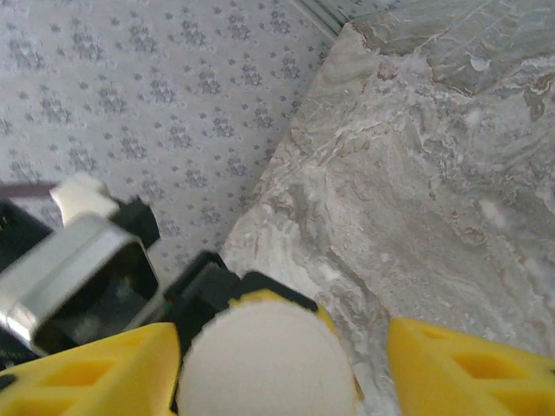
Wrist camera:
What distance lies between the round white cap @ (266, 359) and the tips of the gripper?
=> roughly 1.4 cm
